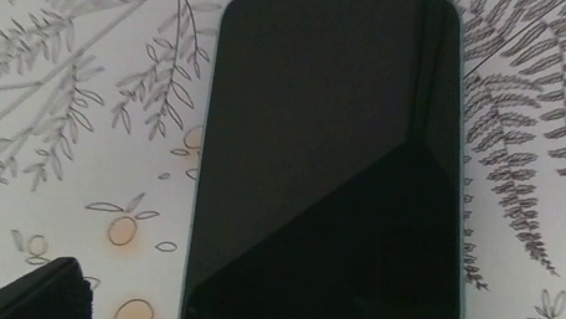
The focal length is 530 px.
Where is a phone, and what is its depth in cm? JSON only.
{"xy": [322, 313], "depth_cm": 13.6}
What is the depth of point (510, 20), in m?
0.157
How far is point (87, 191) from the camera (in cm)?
15.8
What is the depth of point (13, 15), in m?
0.178
